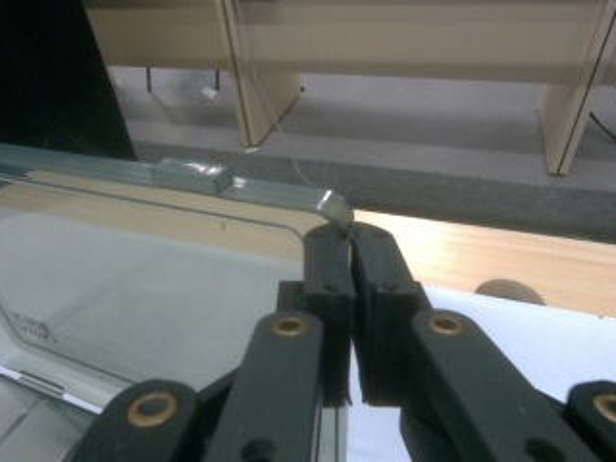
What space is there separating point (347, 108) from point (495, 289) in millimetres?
1870

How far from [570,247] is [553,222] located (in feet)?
3.728

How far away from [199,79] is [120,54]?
74.6cm

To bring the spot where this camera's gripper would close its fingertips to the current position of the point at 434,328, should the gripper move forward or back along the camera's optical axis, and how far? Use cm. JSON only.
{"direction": "back", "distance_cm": 4.4}

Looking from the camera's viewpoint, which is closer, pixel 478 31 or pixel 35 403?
pixel 35 403

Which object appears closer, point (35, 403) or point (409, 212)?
point (35, 403)

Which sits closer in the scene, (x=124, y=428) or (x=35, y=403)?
(x=124, y=428)

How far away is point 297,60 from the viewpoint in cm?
155.8

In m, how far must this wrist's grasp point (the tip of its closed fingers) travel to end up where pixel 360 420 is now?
0.152

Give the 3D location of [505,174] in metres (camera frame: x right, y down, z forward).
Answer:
(0.729, -0.210, 1.545)

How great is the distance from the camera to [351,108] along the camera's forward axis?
6.772 ft

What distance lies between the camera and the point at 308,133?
1899 millimetres

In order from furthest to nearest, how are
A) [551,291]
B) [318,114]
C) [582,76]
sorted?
1. [318,114]
2. [582,76]
3. [551,291]

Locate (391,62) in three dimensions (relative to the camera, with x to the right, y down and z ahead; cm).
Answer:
(29.4, -59.1, 146.7)

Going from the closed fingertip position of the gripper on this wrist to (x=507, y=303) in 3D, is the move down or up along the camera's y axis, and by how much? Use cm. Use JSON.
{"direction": "down", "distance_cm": 4.2}

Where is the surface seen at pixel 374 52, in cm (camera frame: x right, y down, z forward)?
(23.2, -62.3, 146.2)

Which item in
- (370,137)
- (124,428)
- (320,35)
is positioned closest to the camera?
(124,428)

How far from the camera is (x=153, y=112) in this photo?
2.203 meters

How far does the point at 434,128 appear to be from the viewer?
185.7cm

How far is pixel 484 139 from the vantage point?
1.750 metres

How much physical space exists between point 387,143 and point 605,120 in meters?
0.909

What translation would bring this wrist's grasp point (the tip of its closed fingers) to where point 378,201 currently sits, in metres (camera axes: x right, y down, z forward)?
(0.239, -0.112, 1.369)

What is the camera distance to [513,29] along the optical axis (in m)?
1.279

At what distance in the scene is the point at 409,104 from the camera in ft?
6.738

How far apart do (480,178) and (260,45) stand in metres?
0.948

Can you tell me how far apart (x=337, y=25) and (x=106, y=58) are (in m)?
1.037

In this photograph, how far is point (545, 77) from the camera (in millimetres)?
1349
